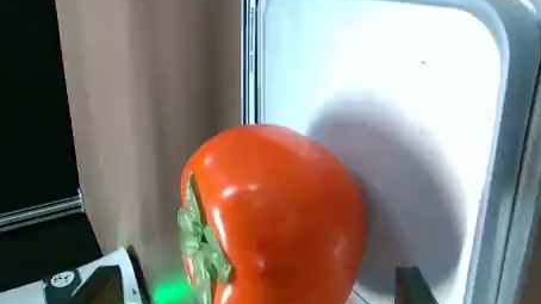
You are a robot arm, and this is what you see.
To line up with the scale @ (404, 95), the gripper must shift right.
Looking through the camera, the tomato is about 16 centimeters away.
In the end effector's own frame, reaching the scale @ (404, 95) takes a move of 5 centimeters right, 6 centimeters up and 2 centimeters forward.
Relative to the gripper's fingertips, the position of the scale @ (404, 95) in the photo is higher.
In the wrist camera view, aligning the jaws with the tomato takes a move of 0 centimeters right and 1 centimeter up.
